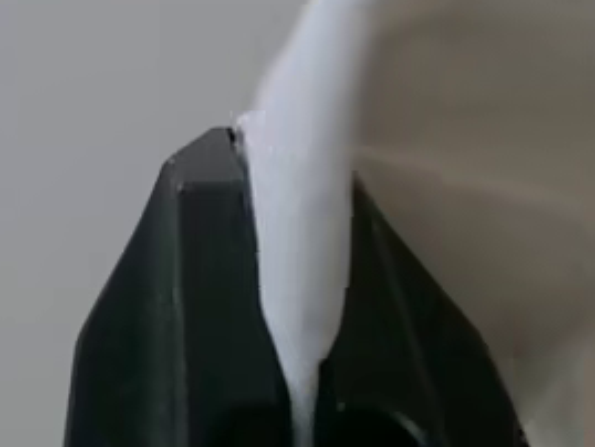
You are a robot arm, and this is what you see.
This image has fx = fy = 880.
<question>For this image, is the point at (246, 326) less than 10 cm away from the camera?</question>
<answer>yes</answer>
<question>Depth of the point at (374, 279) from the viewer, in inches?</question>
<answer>3 in</answer>
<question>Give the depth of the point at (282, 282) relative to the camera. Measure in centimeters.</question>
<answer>7 cm</answer>
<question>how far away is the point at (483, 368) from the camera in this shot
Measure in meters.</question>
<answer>0.07 m</answer>
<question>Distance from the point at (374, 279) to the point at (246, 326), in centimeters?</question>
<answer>1 cm</answer>
